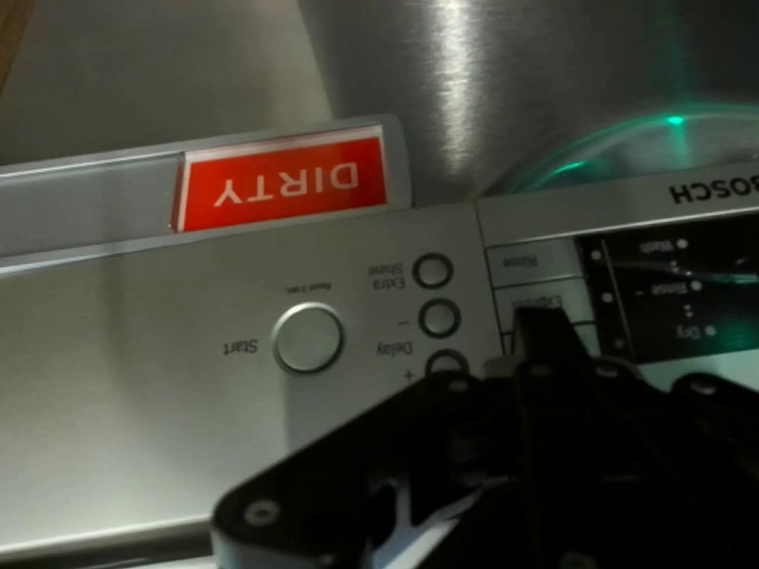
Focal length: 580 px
Input: Do you know how wide the round Start button is? A rough figure will do.
Output: 2 centimetres
Input: Find the depth of the red DIRTY label. A rough figure will do.
Output: 22 centimetres
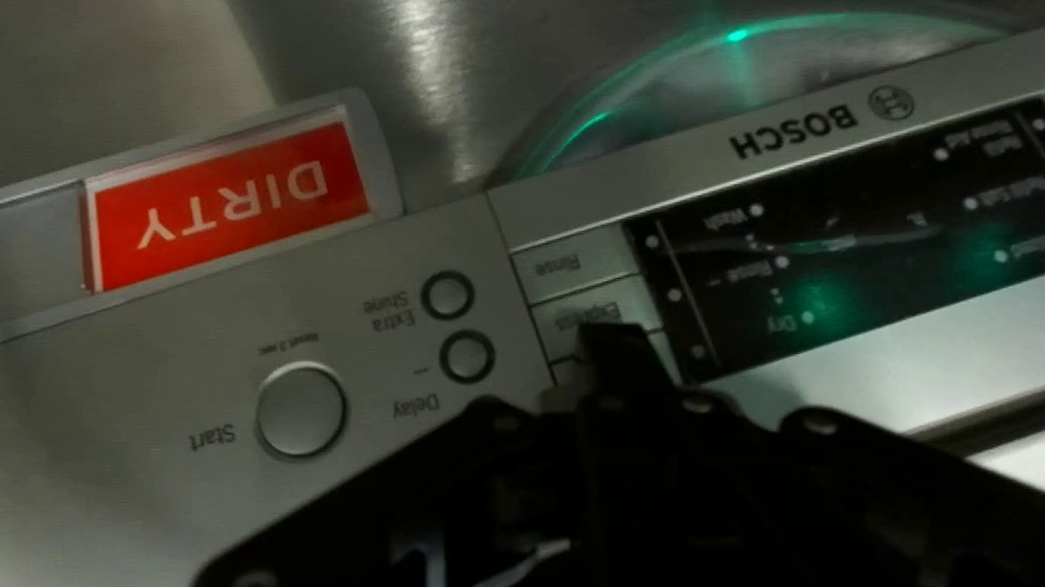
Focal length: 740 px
Input: Find the depth of the round Start button located at (302, 411). A rough figure will do.
Output: 18 centimetres
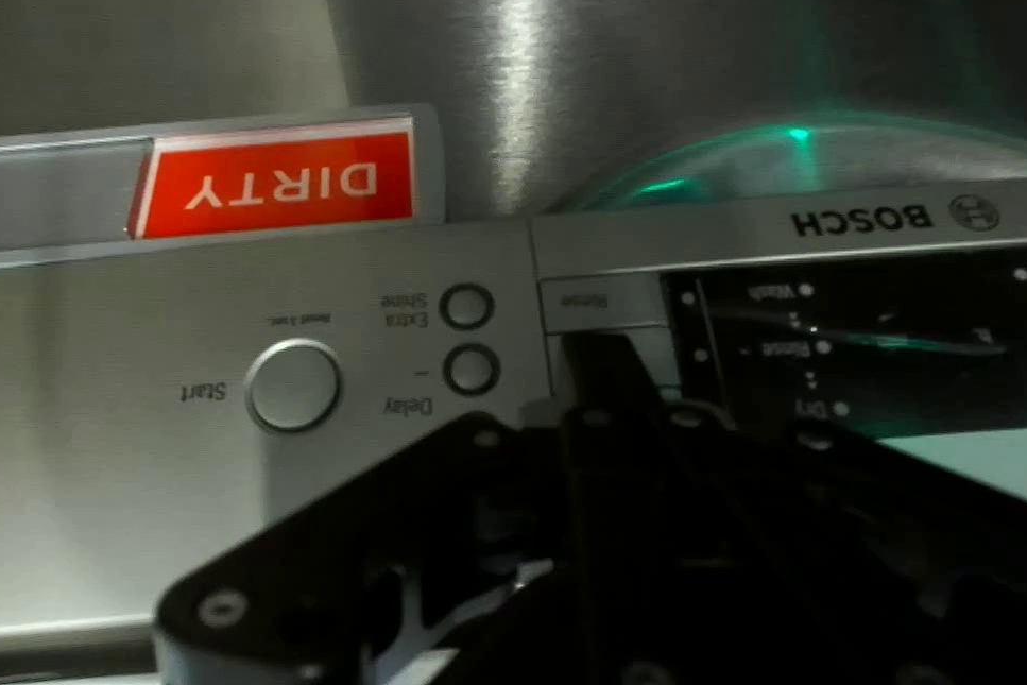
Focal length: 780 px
Input: Find the depth of the red sign. A rough figure will do.
Output: 23 centimetres
